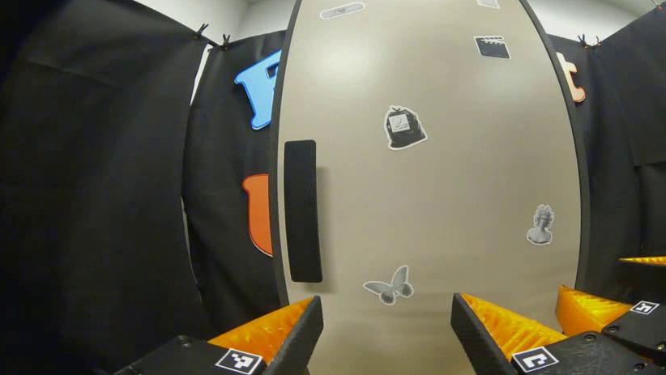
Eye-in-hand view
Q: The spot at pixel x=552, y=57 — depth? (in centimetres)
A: I'd say 20.0 centimetres.
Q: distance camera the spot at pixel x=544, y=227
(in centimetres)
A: That's 19.5 centimetres.
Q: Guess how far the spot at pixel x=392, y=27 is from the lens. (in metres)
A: About 0.250 metres from the camera.
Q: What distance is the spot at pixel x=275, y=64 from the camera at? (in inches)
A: It's about 34.0 inches away.
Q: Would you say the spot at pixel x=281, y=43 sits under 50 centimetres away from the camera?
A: No.
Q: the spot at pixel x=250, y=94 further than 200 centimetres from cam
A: No.
